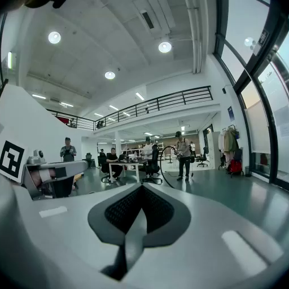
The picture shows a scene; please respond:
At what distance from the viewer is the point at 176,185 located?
7.020 ft

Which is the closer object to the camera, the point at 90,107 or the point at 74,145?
the point at 74,145

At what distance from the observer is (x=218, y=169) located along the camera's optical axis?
8.322 ft

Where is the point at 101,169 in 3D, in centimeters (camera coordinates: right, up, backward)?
(-164.6, -96.8, -299.2)

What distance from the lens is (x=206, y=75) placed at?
255.0cm

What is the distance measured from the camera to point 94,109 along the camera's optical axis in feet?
19.682

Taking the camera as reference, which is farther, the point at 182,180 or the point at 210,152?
the point at 210,152

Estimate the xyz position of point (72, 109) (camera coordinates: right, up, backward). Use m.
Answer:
(-6.849, 3.281, -6.206)

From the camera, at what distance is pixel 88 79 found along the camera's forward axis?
12.480ft

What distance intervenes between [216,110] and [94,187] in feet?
16.864

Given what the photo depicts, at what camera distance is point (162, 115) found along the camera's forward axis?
11.654 ft

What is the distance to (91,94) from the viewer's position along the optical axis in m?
5.145

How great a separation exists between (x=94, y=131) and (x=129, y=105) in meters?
3.823

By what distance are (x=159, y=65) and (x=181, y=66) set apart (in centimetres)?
116.7

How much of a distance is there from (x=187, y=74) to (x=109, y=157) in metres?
5.144

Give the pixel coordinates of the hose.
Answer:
(160, 163)

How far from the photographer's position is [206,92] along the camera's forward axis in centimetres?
286.4

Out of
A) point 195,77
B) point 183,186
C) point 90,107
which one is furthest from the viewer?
point 90,107
